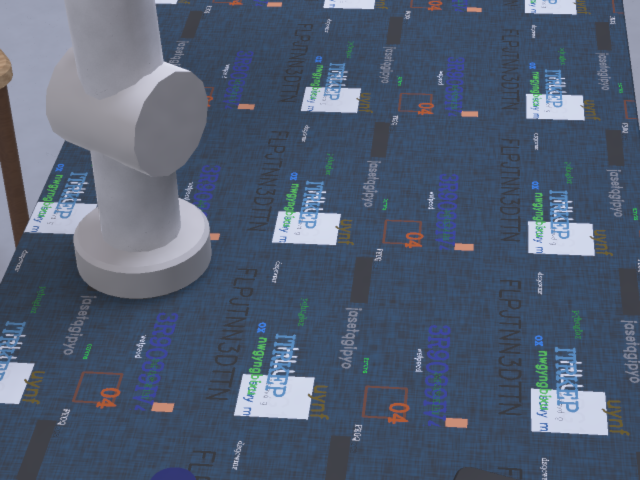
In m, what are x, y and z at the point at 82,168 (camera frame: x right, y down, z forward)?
(-0.233, -0.070, 1.467)

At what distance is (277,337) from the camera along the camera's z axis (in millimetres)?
1250

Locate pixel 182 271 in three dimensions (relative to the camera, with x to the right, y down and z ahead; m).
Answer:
(-0.119, 0.027, 1.292)

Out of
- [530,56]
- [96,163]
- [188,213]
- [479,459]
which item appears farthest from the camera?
[530,56]

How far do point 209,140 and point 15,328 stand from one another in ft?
1.076

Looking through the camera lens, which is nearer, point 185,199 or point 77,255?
point 77,255

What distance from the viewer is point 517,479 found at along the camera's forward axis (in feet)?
3.605

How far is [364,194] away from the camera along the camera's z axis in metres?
1.419

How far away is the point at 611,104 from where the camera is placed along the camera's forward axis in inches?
60.69

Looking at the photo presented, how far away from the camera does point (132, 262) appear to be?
128.1cm

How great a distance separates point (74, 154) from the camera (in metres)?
1.488

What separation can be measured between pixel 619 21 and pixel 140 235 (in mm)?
680

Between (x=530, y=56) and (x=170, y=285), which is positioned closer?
(x=170, y=285)

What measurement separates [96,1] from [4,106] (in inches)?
40.10

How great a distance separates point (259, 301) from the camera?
129.0cm

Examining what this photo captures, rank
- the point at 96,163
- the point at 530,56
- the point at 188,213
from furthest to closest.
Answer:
1. the point at 530,56
2. the point at 188,213
3. the point at 96,163

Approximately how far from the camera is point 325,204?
55.39 inches

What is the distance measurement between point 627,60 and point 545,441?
0.608 metres

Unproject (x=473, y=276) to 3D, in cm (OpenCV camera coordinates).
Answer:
(13.4, 3.2, 131.1)

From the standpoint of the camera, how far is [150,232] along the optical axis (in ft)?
4.213

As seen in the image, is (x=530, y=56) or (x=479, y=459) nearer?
(x=479, y=459)

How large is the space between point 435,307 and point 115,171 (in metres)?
0.294

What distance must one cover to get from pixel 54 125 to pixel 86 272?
0.445 ft
